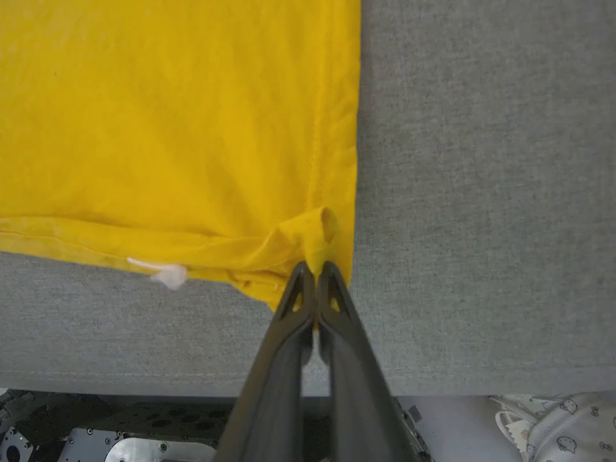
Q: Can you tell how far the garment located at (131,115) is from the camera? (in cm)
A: 13.8
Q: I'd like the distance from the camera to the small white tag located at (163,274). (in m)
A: 0.137
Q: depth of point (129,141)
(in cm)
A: 13.9
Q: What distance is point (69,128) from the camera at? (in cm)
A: 14.4
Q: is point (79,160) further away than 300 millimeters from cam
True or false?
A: False.
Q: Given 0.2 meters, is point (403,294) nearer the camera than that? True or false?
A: True.
